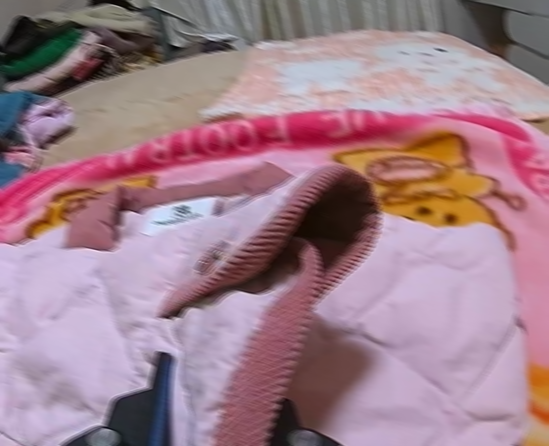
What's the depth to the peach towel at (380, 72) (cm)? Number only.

80.6

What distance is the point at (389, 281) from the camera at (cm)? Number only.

21.1

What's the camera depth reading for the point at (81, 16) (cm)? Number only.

181.9

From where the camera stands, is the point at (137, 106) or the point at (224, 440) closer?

point at (224, 440)

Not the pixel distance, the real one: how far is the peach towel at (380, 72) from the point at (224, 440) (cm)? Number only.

87.2

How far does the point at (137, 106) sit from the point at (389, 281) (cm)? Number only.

93.6

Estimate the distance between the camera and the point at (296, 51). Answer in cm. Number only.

120.0

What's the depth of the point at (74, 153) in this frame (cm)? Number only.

74.5

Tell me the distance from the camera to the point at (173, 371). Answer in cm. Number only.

10.0

